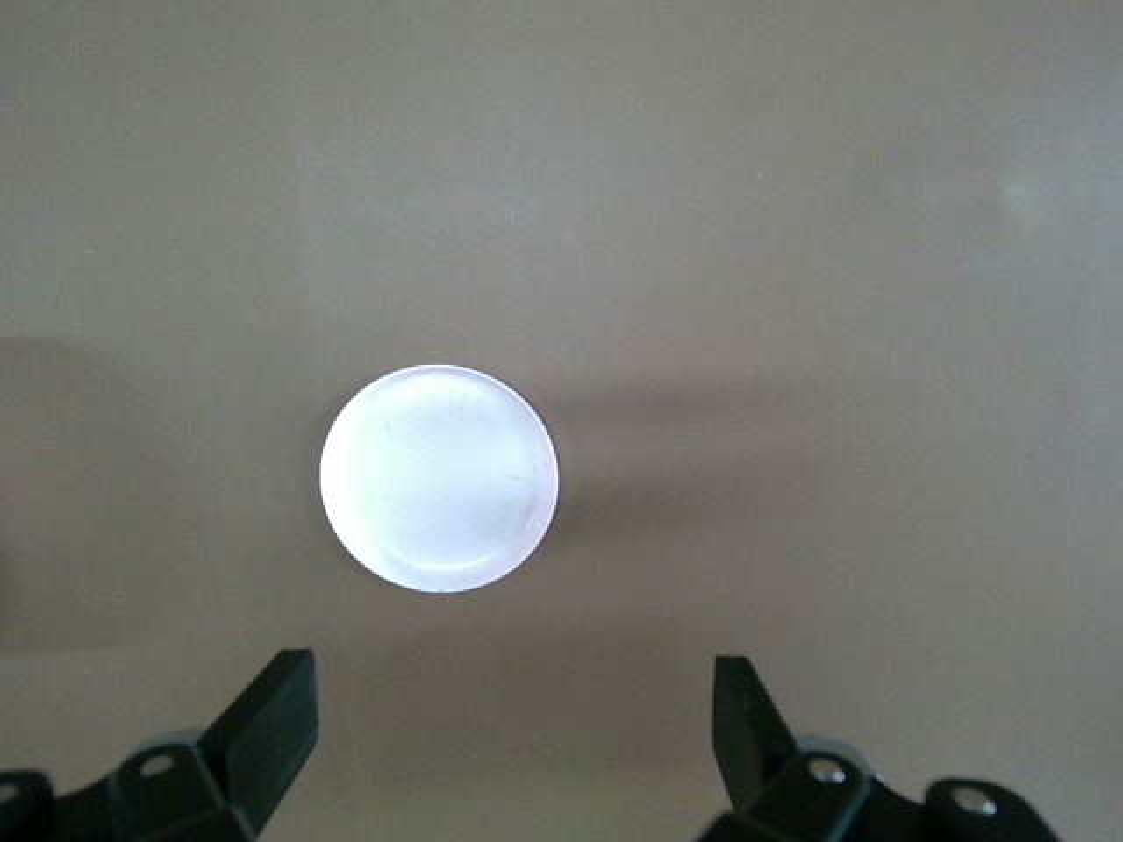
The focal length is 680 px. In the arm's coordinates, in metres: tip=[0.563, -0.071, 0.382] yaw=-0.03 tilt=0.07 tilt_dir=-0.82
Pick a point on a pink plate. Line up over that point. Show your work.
Pink plate: pixel (441, 479)
Going straight down, the gripper lands at: (525, 423)
Error right in the image ~ -0.069 m
Error up in the image ~ -0.046 m
Image right, in the arm's axes = (cos(yaw), sin(yaw)) = (cos(-0.03), sin(-0.03)) = (1.000, -0.030)
Image up, in the arm's axes = (-sin(yaw), cos(yaw)) = (0.030, 1.000)
Move = error right * image right + error up * image up = -0.069 * (1.000, -0.030) + (-0.046) * (0.030, 1.000) = (-0.070, -0.044) m
Goal = tip + move = (0.563, -0.071) + (-0.070, -0.044) = (0.493, -0.115) m
Distance to move = sqrt((-0.070)**2 + (-0.044)**2) = 0.083 m
Lined up already (within 0.02 m)? 0.083 >= 0.02, so no
